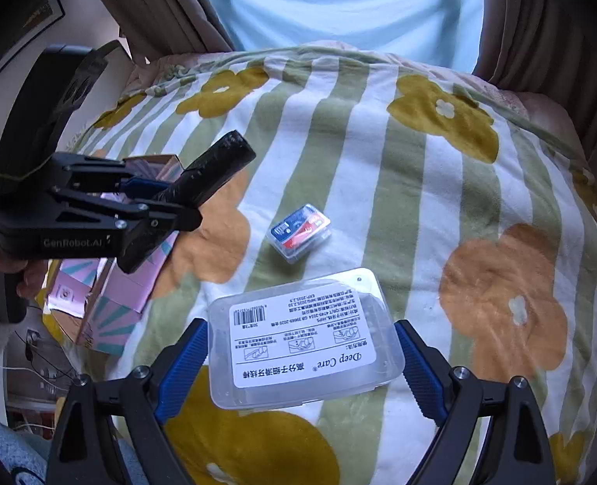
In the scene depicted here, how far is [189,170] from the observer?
15.0 centimetres

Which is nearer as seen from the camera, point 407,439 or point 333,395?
point 333,395

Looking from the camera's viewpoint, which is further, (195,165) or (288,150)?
(288,150)

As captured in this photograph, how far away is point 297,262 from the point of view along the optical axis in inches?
12.56

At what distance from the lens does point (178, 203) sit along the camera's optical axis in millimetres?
150

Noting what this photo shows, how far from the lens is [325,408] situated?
0.220m

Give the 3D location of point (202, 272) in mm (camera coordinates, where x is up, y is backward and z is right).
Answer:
(-44, -334, -144)

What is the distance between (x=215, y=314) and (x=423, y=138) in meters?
0.405

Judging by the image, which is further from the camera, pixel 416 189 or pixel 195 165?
pixel 416 189

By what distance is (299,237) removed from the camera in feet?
1.013

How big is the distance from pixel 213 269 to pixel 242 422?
216 millimetres

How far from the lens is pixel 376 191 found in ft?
1.139

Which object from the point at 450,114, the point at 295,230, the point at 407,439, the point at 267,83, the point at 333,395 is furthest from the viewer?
the point at 267,83

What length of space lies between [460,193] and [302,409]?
0.375 m

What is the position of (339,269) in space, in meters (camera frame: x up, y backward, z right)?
(-0.035, -0.306, 0.054)

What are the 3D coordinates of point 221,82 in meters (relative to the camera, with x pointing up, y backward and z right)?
(0.490, -0.574, -0.231)

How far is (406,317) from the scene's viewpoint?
26.6 cm

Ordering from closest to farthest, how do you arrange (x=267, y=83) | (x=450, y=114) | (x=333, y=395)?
(x=333, y=395) < (x=450, y=114) < (x=267, y=83)

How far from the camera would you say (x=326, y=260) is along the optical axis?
315 millimetres

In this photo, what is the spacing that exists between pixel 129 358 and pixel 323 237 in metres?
0.354

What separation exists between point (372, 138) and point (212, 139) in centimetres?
32.8

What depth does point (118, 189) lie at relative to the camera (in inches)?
5.79

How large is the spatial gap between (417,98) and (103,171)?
54.2 centimetres
